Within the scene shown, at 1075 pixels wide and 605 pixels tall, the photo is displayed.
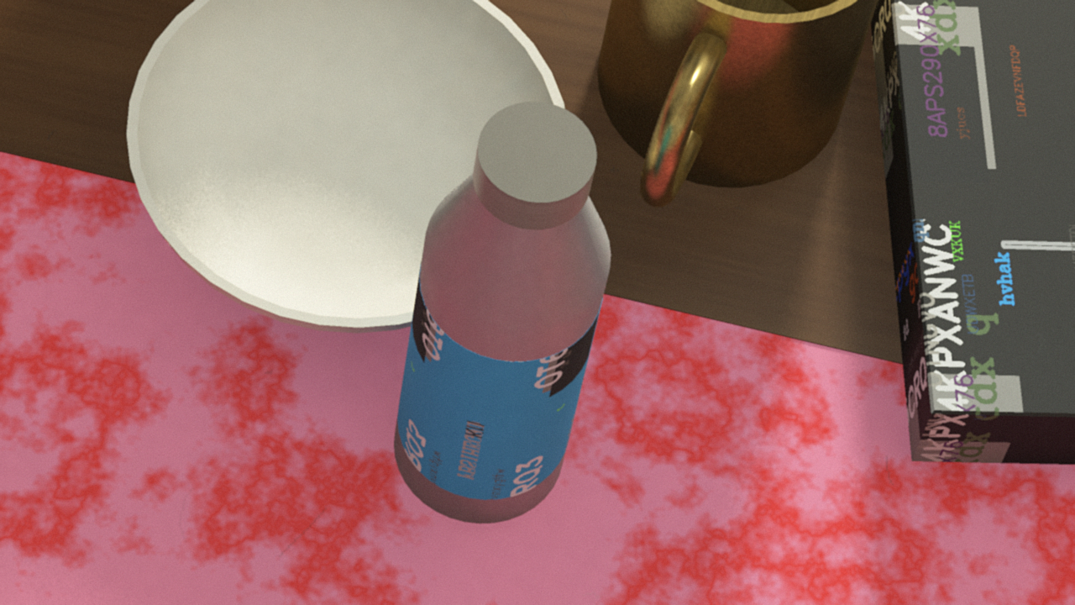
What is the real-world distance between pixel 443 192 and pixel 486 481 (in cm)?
11.0

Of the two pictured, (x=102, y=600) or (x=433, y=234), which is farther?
(x=102, y=600)

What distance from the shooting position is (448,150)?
1.101 m

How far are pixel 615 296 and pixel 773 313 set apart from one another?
4.7 cm

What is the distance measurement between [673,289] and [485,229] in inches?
6.50

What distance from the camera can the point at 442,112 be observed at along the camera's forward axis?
3.624ft

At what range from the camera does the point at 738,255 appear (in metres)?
1.098

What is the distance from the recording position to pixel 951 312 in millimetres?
1060

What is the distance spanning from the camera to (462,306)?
0.950 meters

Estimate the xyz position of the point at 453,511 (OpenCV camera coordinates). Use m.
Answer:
(-0.024, 0.059, 1.040)

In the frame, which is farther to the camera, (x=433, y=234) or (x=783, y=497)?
(x=783, y=497)

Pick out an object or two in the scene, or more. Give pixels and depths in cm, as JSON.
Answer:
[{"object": "mug", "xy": [727, 86], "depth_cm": 106.4}, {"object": "bottle", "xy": [504, 320], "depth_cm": 94.8}]

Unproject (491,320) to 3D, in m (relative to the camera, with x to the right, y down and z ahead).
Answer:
(-0.012, 0.005, 0.949)

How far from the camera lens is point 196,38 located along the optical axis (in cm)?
108.6

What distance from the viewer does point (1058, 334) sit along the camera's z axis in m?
1.060

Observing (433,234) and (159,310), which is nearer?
(433,234)

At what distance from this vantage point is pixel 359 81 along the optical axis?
3.636 feet

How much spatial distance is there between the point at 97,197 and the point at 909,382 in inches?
9.62
